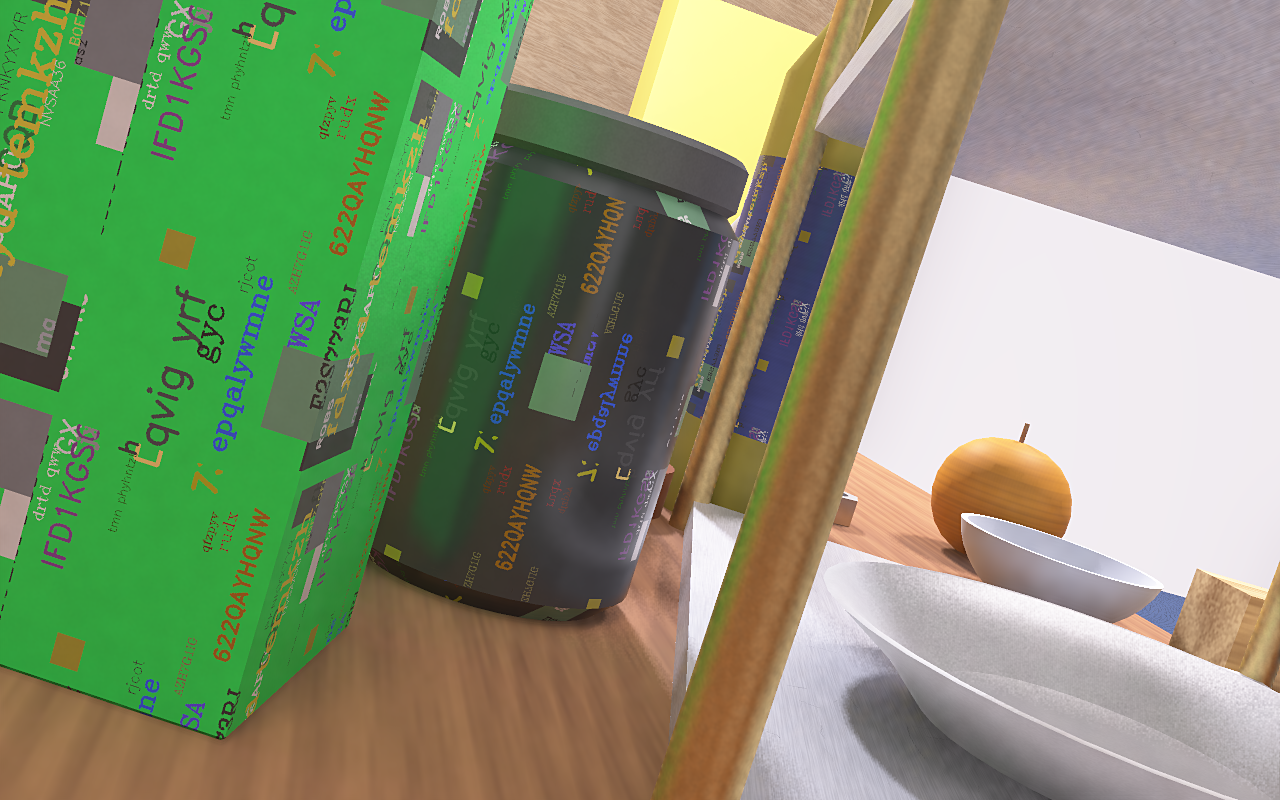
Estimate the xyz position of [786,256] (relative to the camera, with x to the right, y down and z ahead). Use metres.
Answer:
(0.055, -0.054, 0.494)

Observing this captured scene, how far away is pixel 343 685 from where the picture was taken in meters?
0.25

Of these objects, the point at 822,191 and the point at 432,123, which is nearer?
the point at 432,123

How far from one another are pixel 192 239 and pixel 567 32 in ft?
13.49

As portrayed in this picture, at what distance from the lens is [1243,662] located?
1.656 feet

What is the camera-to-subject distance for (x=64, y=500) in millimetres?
213

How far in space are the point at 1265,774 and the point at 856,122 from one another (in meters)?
0.23

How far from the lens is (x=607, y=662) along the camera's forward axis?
31.9cm

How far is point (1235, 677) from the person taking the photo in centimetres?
37.0

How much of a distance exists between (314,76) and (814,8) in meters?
5.36

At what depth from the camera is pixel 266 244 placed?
0.679ft

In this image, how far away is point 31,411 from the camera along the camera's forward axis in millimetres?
212

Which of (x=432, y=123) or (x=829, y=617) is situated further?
(x=829, y=617)

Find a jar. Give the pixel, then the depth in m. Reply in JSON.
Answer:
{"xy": [561, 361], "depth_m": 0.316}

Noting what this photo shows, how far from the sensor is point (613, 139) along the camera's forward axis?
0.31 metres

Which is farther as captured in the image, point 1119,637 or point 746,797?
point 1119,637

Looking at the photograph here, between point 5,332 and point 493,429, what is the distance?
127 mm

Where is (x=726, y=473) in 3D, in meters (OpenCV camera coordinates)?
(0.035, 0.029, 0.523)
